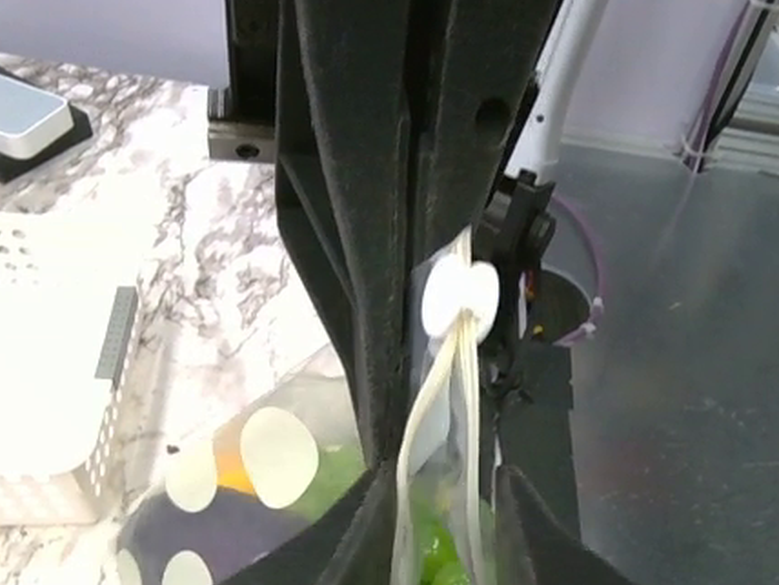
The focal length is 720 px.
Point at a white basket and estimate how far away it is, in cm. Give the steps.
Location: (11, 308)
Edge pixels: (20, 215), (20, 523)
Apparent size = 523 - 215 = 308 px
Physical size ≈ 21.0 cm
Distance from the camera = focal length * physical size / apparent size = 720 * 21.0 / 308 = 49.1 cm
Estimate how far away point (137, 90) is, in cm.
74.0
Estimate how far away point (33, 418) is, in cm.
49.6
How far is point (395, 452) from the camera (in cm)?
16.4
